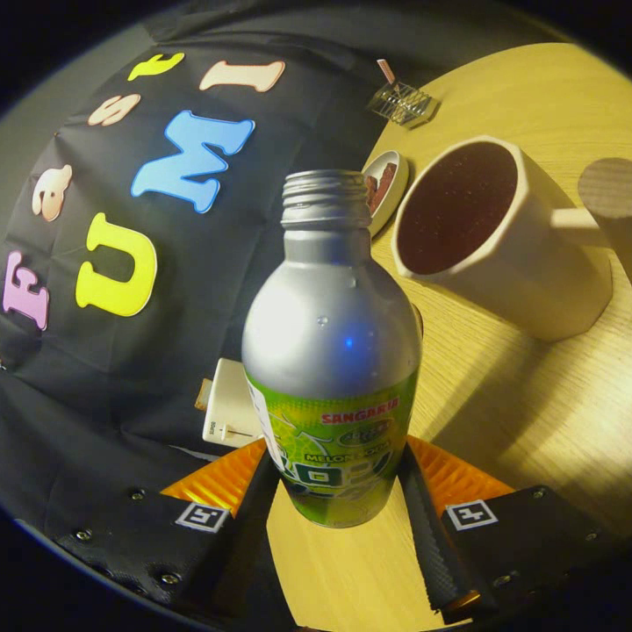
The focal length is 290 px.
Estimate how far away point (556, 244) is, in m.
0.090
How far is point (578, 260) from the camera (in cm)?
9.6
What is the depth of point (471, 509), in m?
0.065
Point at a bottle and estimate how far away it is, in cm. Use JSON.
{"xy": [333, 334], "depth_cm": 7.7}
